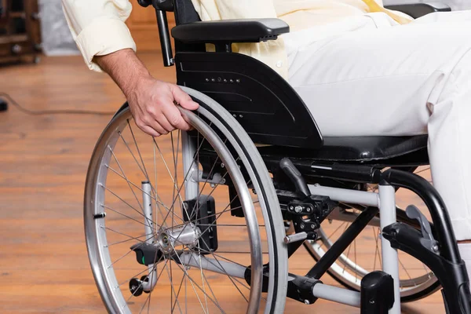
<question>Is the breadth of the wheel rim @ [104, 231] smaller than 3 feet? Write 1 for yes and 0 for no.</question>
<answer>1</answer>
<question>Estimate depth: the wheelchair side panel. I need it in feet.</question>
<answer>6.6 feet.</answer>
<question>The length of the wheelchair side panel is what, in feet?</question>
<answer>1.1 feet.</answer>
